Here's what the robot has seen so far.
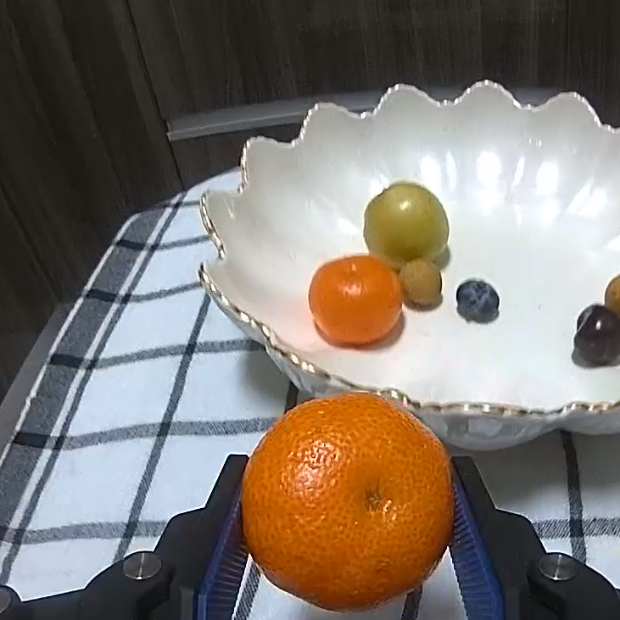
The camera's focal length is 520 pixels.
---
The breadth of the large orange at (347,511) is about 4.1 centimeters.
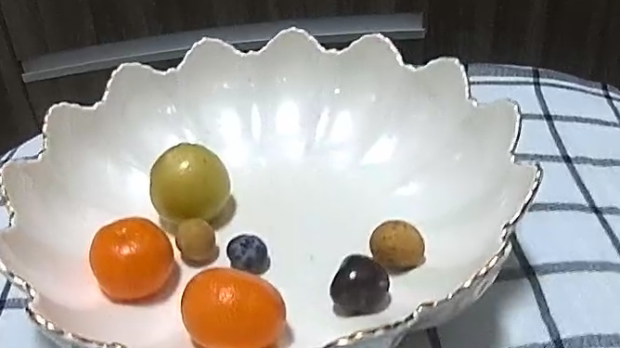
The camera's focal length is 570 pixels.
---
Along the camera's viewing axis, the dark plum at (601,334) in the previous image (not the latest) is 21.5 centimeters out.
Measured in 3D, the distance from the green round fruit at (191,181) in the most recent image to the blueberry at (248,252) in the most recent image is 5.3 centimeters.
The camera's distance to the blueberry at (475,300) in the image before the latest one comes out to 25.0 centimeters.
